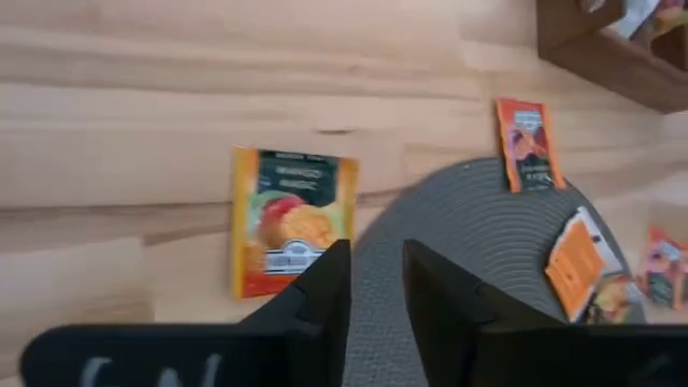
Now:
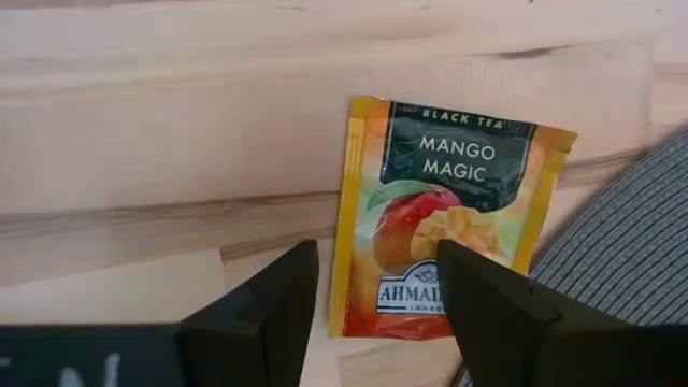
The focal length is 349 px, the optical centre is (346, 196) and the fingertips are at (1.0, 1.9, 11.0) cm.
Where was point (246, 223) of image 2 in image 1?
[161, 220]
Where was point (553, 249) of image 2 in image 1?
[367, 241]
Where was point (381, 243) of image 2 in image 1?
[262, 230]
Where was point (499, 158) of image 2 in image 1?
[322, 177]
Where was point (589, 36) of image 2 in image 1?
[368, 126]
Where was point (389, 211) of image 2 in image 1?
[264, 210]
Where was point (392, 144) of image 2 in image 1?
[260, 171]
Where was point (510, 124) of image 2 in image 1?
[326, 160]
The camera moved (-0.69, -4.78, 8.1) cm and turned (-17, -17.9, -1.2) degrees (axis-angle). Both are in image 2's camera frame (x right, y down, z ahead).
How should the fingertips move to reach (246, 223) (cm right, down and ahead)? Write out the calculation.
In image 1: (161, 220)
Lens distortion: small
Corrected for the turn = (161, 220) rotated by (17, 17.9, 1.2) degrees = (283, 115)
Disparity in y = 115 − 223 = -108 px
Pixels from centre = 115 − 196 = -81 px
Depth = (focal length × move down − pixels from centre × move ahead) ÷ disparity = (349 × (-4.78) − (-81) × 8.1) ÷ (-108) = (-1668.22 − (-656.1)) ÷ (-108) = -1012.12 ÷ (-108) = 9.4 cm
Right of the camera = (x − centre x) × depth ÷ focal length = (246 − 346) × 9.4 ÷ 349 = -2.7 cm
Down from the camera = (y − centre y) × depth ÷ focal length = (223 − 196) × 9.4 ÷ 349 = 0.7 cm
Offset = (right, down, depth) − fingertips = (-2.7, 0.7, 9.4) − (1.0, 1.9, 11.0) = (-3.7, -1.2, -1.6) cm
Would closing now pinch that exact spot? maybe
